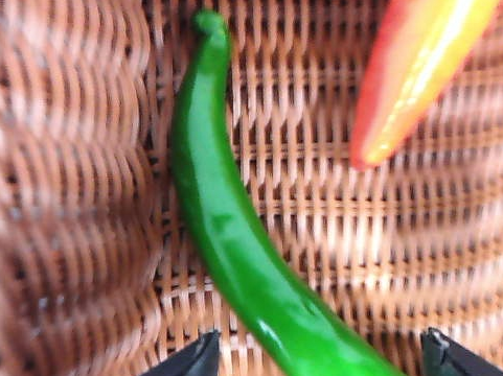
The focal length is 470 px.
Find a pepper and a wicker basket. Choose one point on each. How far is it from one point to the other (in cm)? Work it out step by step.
Pepper: pixel (427, 34), depth ≈ 14.8 cm
Wicker basket: pixel (499, 233), depth ≈ 18.5 cm
Offset in the image plane ≈ 7.1 cm
Depth offset = 18.5 − 14.8 = 3.7 cm
Distance = √(offset in the image plane² + depth offset²) = √(7.1² + 3.7²) = 8.0 cm
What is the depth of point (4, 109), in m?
0.108
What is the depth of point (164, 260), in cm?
16.5
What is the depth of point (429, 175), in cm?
18.0
